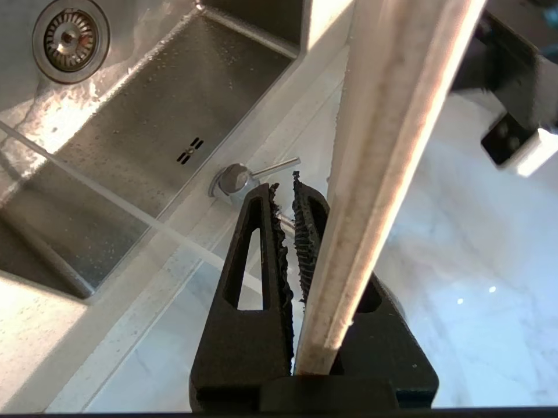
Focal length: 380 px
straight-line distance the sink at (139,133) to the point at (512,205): 24.1 inches
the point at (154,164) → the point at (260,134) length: 7.4 inches
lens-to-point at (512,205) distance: 25.3 inches
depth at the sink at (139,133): 21.9 inches
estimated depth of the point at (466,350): 21.7 inches
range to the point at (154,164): 21.2 inches
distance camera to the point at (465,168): 26.5 inches
